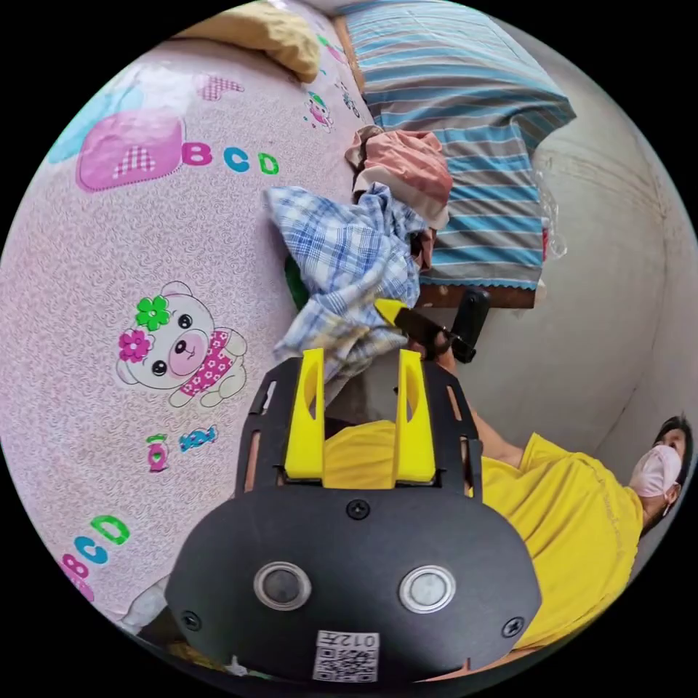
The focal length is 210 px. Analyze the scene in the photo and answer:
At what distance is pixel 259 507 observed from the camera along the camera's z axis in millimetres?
45

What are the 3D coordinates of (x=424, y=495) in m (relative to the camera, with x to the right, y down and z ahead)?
(0.021, 0.040, 0.049)

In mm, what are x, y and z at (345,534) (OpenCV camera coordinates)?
(-2, 46, 41)

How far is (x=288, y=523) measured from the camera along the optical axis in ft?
0.140

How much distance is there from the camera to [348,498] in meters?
0.049

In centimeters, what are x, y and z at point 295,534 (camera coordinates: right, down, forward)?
(-1.5, 4.6, 4.0)

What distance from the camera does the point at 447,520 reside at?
1.66 inches

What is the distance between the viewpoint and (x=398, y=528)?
4.2cm

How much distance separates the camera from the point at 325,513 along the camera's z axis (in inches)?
1.80

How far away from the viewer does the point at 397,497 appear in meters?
0.049

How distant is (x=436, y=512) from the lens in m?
0.045

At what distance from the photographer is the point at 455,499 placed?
47 millimetres
